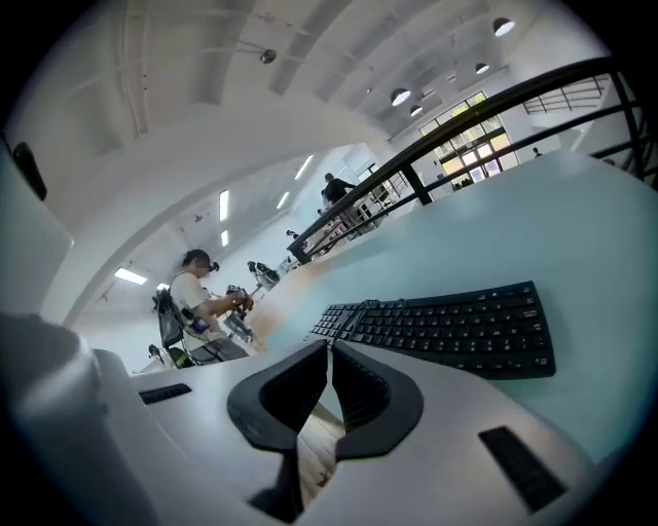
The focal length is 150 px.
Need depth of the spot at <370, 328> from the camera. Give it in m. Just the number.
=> 0.26
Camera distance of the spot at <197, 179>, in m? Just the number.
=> 1.30
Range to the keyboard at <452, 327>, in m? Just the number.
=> 0.16
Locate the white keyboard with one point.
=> not in view
